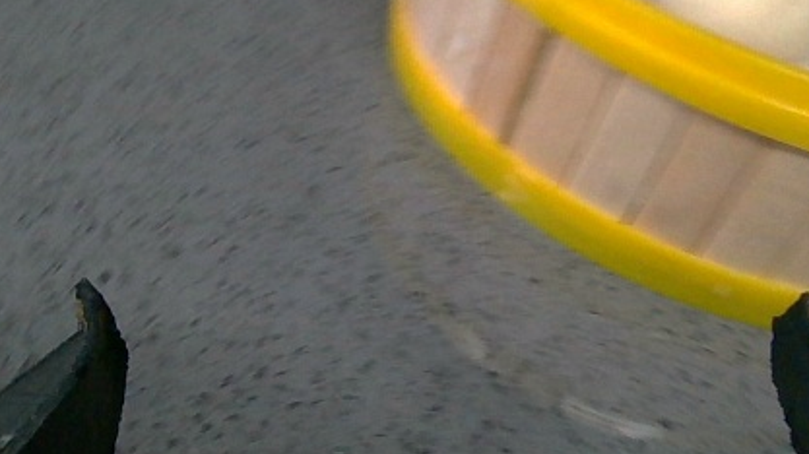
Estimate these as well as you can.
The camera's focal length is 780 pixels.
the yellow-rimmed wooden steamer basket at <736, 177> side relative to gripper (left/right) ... right
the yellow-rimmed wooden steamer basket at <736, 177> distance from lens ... 171 millimetres
